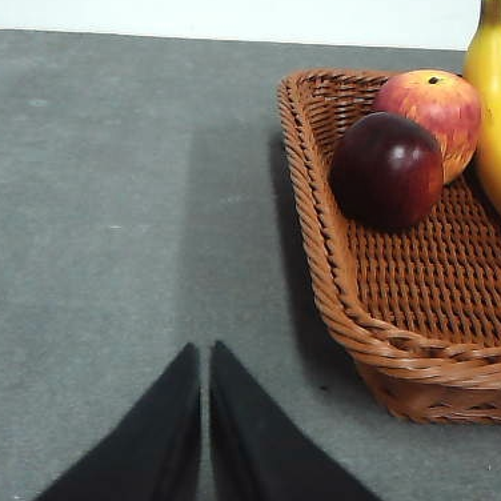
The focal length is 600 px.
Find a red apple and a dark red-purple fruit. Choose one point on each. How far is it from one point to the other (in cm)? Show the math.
Red apple: at (433, 97), depth ≈ 36.6 cm
Dark red-purple fruit: at (387, 175), depth ≈ 32.8 cm
Difference in the image plane ≈ 6.3 cm
Depth difference = 36.6 - 32.8 = 3.8 cm
Total distance = √(difference in the image plane² + depth difference²) = √(6.3² + 3.8²) = 7.4 cm
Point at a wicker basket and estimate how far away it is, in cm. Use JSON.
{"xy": [460, 328], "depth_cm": 29.2}
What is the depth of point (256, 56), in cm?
65.5
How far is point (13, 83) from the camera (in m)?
0.560
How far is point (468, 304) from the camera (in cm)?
30.5
